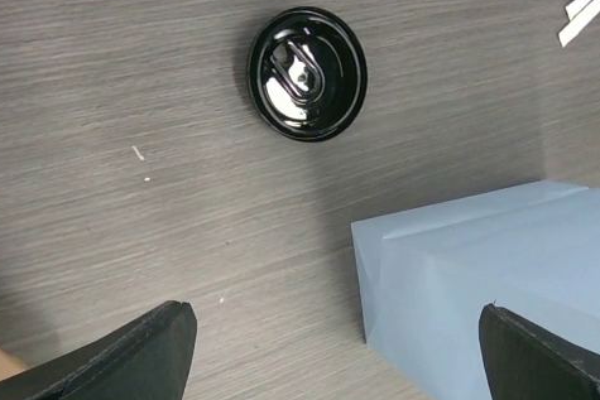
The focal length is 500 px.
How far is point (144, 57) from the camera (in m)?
0.317
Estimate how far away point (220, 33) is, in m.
0.333
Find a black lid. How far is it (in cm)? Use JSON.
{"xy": [308, 75], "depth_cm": 35.5}
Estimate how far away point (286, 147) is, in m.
0.369
